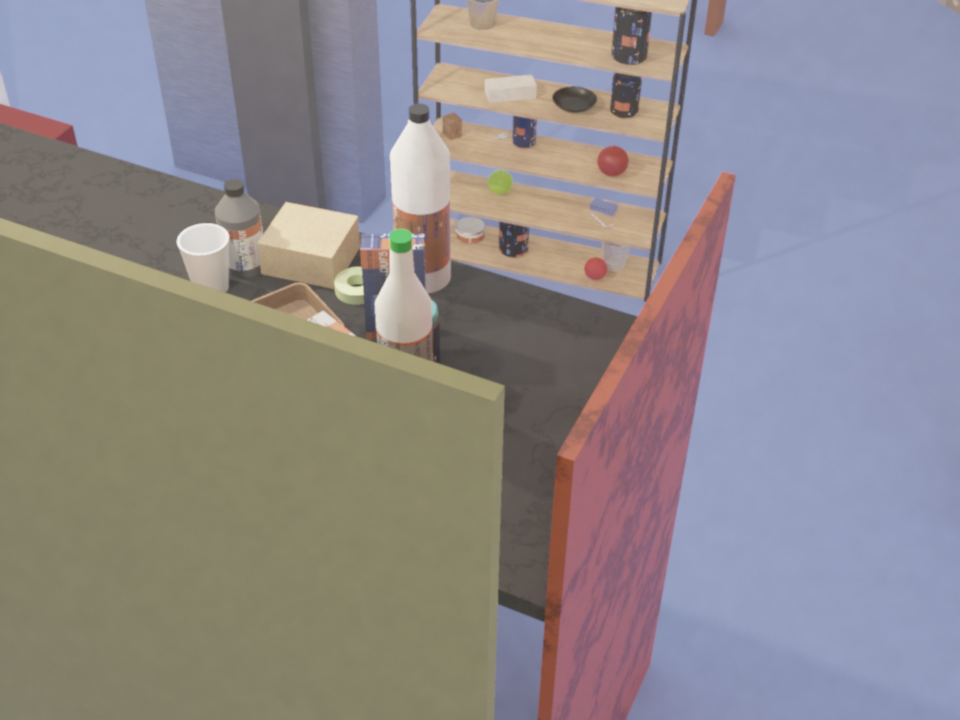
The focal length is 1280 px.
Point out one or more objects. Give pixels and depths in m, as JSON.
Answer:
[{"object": "bottle", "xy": [424, 192], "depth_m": 1.898}]

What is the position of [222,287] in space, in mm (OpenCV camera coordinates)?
(-405, -114, 2012)

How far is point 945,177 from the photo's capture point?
151.30 inches

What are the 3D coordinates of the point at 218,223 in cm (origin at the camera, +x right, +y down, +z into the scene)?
(-40.8, -21.3, 199.8)

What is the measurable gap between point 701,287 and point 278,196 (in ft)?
6.920

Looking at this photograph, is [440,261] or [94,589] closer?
[94,589]

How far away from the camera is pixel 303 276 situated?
2.037m

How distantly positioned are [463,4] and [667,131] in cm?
180.4

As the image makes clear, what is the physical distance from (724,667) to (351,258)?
116.1 cm

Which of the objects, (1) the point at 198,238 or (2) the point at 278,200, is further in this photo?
(2) the point at 278,200

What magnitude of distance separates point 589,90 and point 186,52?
3.760ft

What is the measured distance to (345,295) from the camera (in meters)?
2.001

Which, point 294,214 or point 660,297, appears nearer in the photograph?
point 660,297

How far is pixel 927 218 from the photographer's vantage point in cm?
369.1

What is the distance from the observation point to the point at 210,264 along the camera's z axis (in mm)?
1962

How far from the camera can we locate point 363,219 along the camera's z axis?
3.639m

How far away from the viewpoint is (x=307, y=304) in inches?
78.85

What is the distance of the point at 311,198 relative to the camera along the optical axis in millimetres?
3611
